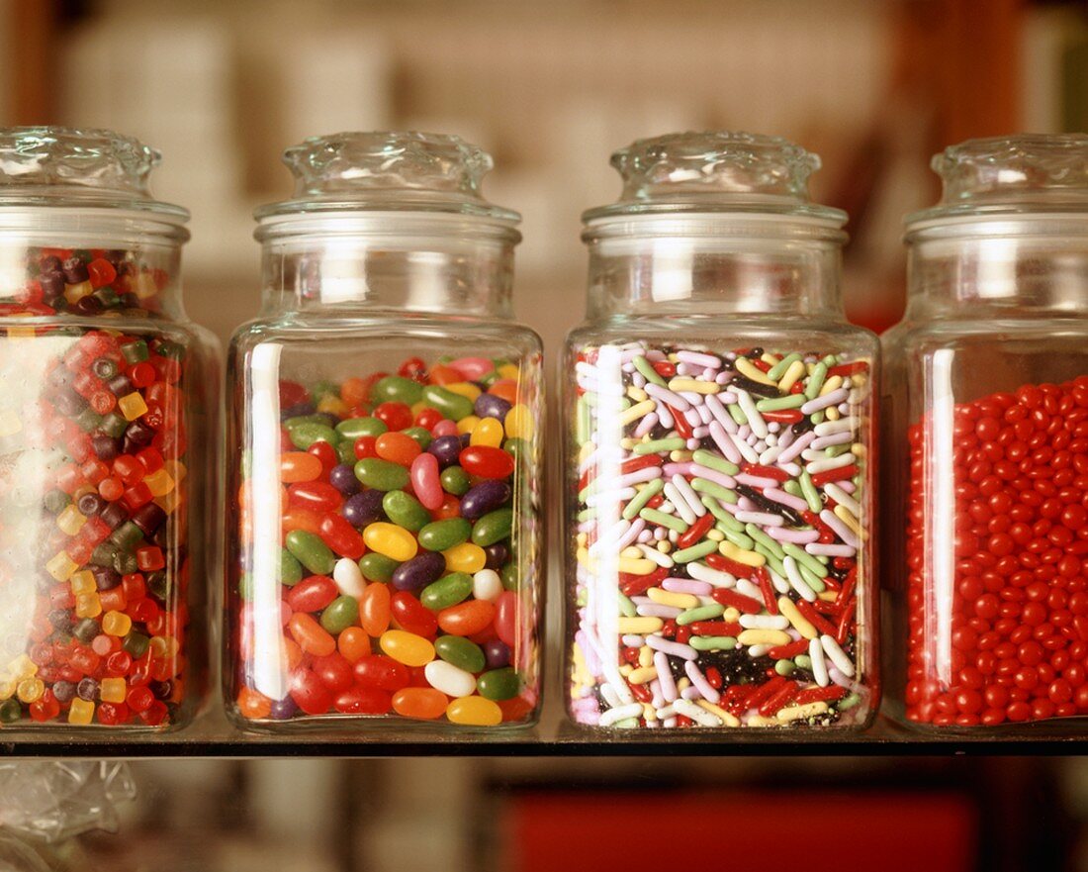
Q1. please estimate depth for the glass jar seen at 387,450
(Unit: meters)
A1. 0.636 m

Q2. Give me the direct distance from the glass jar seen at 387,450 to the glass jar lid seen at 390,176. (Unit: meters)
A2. 0.109 m

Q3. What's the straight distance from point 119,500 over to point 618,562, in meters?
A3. 0.175 m

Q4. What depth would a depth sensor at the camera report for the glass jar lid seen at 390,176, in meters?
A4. 0.677 m

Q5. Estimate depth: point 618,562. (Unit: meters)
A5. 0.639 m

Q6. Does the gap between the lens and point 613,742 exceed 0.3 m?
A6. yes

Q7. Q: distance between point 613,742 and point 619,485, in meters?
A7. 0.089 m

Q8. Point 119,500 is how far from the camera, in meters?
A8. 0.637 m

